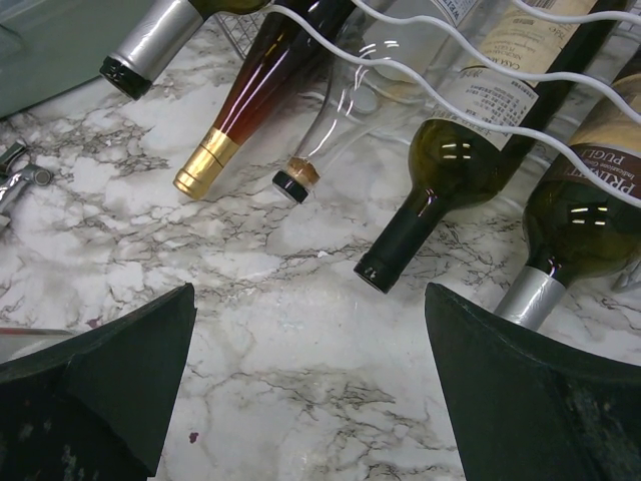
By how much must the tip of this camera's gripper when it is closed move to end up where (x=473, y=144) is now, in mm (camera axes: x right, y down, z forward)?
(103, -83, 104)

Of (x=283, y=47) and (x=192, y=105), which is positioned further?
(x=192, y=105)

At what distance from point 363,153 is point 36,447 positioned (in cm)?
32.0

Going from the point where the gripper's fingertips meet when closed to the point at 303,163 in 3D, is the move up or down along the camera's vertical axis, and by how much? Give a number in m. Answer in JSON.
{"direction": "up", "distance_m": 0.078}

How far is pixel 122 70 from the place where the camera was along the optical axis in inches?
9.32

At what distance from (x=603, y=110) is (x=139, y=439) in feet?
0.99

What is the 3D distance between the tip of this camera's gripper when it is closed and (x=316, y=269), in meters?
0.19

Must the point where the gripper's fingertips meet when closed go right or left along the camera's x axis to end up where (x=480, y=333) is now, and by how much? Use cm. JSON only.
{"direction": "right", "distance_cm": 4.4}

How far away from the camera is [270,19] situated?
0.34 metres

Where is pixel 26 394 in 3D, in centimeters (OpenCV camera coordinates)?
(-5.1, 2.6, 6.6)

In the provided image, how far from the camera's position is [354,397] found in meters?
0.30

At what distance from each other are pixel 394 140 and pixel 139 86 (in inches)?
8.15

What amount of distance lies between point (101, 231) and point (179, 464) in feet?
0.78

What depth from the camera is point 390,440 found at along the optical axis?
0.29m

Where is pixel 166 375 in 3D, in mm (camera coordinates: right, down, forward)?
(-49, 41, 123)

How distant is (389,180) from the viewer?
0.34 meters

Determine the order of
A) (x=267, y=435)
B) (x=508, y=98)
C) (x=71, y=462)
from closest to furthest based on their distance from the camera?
(x=71, y=462) → (x=508, y=98) → (x=267, y=435)

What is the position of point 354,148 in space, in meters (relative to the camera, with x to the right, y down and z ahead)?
(0.028, -0.086, 0.357)

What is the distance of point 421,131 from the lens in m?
0.28

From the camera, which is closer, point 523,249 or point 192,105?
point 523,249

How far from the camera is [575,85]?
0.28 metres

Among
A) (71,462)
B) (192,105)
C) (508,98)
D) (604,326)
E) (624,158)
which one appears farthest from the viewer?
(192,105)

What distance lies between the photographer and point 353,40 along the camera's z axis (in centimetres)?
31.1

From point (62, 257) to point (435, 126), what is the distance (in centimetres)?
39.0

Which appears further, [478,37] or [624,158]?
[478,37]

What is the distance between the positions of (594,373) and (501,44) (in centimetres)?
26.4

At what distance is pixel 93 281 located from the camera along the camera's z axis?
1.284 ft
